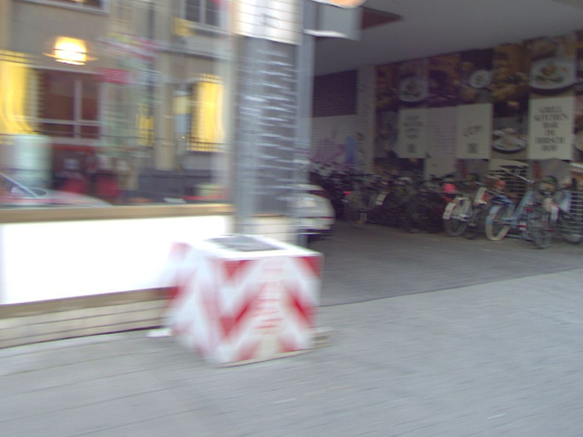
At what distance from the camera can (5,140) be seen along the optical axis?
375 cm

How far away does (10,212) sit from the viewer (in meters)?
3.74

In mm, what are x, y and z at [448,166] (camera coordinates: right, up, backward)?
(3666, 1217, -13851)

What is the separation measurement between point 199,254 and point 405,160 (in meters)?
11.5

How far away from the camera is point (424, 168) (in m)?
14.4

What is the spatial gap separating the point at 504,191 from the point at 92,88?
7827mm

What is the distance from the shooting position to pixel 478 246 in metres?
9.74

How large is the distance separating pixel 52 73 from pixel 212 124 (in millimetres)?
4177

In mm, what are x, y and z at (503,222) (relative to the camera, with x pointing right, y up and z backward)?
(4021, -34, -11482)

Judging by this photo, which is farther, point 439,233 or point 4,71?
point 439,233

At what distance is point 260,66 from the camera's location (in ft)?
15.9

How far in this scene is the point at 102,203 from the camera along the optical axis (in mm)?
4136

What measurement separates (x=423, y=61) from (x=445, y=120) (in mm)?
1583

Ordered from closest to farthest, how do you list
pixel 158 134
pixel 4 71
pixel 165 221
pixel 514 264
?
1. pixel 4 71
2. pixel 165 221
3. pixel 158 134
4. pixel 514 264

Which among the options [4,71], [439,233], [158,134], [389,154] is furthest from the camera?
[389,154]

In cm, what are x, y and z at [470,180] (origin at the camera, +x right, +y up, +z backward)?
(402, 87, -1345)

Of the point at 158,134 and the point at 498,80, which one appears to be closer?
the point at 158,134

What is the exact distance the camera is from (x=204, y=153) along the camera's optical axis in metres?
5.10

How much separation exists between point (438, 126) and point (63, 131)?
9175 mm

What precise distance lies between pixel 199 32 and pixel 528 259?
6146mm

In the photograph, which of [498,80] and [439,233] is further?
[498,80]

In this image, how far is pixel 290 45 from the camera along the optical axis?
506 centimetres

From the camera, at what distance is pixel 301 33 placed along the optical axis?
507cm
